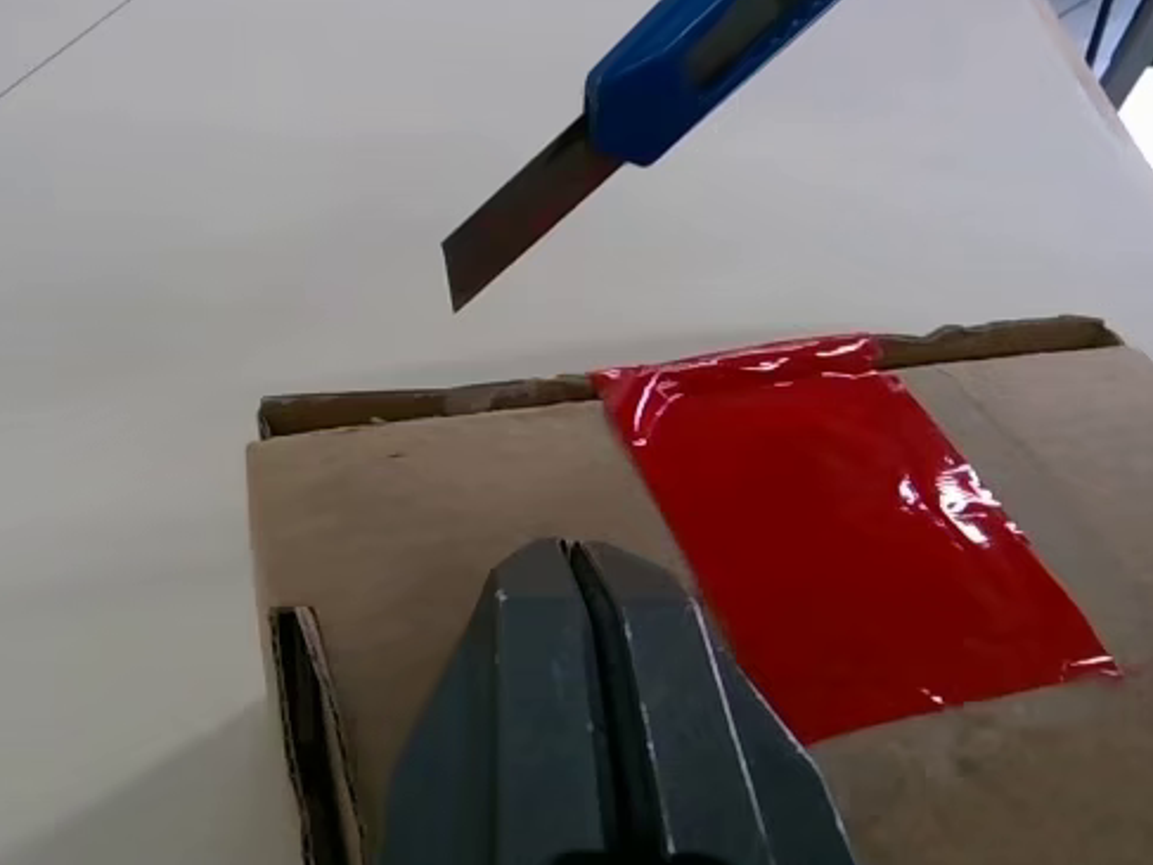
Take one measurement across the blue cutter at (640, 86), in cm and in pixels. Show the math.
True size ≈ 1.2 cm
Edges: (610, 52), (682, 134)
Size in the image = sqrt((682 - 610)^2 + (134 - 52)^2) = 109 px
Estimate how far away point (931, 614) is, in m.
0.107
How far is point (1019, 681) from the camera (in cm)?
10.2
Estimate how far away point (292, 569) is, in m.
0.104
